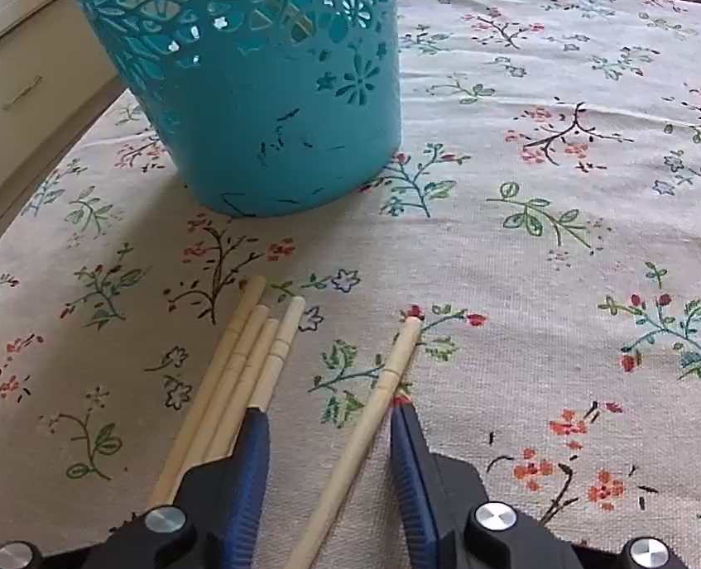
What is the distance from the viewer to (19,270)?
0.205 metres

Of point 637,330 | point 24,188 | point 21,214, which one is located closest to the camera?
point 637,330

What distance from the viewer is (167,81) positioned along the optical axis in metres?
0.147

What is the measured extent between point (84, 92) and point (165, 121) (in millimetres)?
1382

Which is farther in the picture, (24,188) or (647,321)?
(24,188)

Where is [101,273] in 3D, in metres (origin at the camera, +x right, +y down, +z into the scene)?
(-0.102, -0.005, 0.192)

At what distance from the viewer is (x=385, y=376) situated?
0.135 metres

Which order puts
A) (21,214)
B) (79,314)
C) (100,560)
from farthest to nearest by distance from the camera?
1. (21,214)
2. (79,314)
3. (100,560)

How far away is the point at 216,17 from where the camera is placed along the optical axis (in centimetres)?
12.7

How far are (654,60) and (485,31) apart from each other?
10.2 cm

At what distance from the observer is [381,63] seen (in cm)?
17.0

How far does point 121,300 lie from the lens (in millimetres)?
179

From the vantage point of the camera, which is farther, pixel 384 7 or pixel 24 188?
pixel 24 188

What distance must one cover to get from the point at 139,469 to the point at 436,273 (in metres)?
0.109

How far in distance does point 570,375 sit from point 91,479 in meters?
0.142

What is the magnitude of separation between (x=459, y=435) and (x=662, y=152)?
0.150m

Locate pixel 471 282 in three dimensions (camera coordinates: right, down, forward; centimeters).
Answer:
(3.8, -0.1, 15.6)

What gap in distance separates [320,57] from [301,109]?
0.019 metres

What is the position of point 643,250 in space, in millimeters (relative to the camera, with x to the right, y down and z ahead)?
(98, -12, 150)

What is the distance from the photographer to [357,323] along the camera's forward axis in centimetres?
15.4

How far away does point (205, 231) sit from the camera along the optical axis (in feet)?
0.645

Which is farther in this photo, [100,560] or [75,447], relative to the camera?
[75,447]

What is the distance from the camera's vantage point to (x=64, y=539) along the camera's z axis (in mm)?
118
